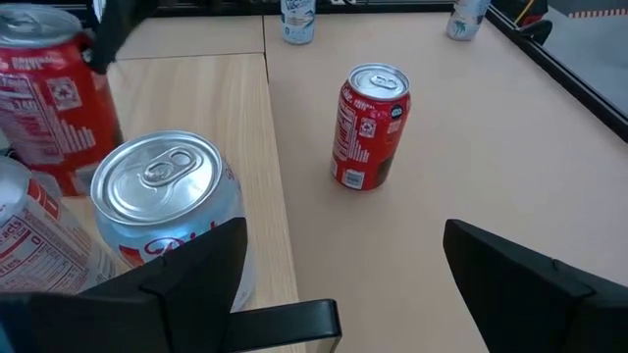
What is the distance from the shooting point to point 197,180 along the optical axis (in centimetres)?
14.7

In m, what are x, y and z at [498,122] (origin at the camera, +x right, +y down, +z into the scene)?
(0.261, -0.081, 0.456)

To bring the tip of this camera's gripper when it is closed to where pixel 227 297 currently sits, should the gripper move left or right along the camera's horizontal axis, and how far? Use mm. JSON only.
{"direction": "left", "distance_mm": 36}

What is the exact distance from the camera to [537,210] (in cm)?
34.6

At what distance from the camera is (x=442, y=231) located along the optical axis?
1.049ft

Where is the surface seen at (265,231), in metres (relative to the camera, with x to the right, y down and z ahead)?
(-0.043, 0.045, 0.268)

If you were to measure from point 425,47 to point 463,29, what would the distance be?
7.9 cm

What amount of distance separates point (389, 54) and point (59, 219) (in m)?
0.55

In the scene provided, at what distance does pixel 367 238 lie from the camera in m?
0.31

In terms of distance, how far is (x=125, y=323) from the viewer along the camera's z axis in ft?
0.16

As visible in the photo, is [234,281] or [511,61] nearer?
[234,281]

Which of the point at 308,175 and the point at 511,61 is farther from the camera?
the point at 511,61

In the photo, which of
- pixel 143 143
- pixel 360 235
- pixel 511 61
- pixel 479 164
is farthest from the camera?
pixel 511 61

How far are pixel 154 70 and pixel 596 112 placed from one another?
2.113ft

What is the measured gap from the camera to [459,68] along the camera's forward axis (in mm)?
565

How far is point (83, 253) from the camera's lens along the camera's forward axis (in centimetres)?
19.9

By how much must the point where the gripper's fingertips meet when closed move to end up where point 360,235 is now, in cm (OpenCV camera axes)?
(3.2, 3.7, 20.2)

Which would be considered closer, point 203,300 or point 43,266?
point 203,300

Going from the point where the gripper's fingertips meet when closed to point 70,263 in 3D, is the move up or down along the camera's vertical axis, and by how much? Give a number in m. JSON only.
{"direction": "down", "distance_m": 0.031}

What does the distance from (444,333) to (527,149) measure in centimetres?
29.0

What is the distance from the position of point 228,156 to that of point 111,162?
0.18m

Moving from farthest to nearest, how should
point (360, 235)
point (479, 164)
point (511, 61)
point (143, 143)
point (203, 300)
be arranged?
point (511, 61) > point (479, 164) > point (360, 235) > point (143, 143) > point (203, 300)

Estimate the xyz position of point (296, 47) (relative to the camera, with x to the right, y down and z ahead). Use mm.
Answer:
(-36, -240, 587)

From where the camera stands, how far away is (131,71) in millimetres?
440

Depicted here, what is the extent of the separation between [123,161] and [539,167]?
17.40 inches

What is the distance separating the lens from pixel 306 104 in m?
0.46

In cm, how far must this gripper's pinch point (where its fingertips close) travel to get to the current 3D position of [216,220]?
7.0
